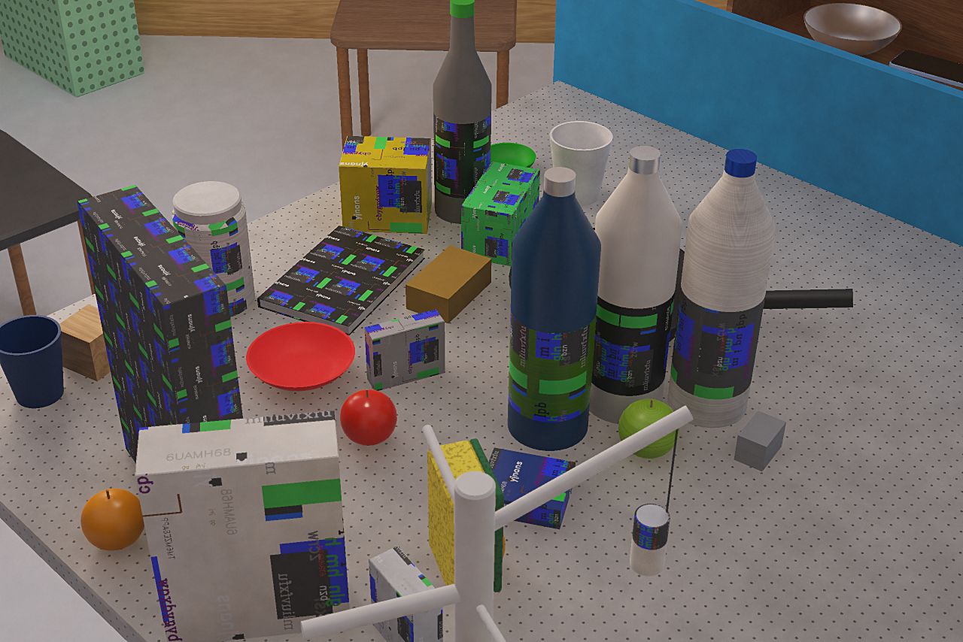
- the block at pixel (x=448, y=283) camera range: 1.6m
